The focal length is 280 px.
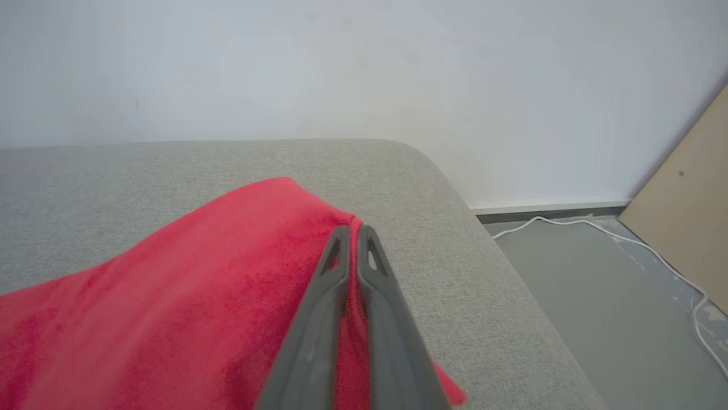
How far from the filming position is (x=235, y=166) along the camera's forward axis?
0.241m

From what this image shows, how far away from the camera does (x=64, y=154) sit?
0.216 metres

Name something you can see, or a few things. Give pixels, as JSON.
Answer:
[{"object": "grey floor", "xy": [597, 302]}, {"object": "white cable", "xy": [642, 245]}, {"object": "tan board", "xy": [688, 200]}, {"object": "white wall", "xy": [341, 68]}, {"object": "red cloth", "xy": [187, 302]}]

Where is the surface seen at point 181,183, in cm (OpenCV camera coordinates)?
(-14.0, -1.6, 21.4)

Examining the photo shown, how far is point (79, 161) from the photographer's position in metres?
0.213

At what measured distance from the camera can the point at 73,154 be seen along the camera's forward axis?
21.8cm

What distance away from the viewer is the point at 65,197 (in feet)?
0.610

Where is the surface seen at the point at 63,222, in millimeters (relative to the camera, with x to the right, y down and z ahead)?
(-193, 12, 172)

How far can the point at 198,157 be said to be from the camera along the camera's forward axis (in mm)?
241

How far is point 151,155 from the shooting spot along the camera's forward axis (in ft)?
0.761

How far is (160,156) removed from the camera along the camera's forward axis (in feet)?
0.764
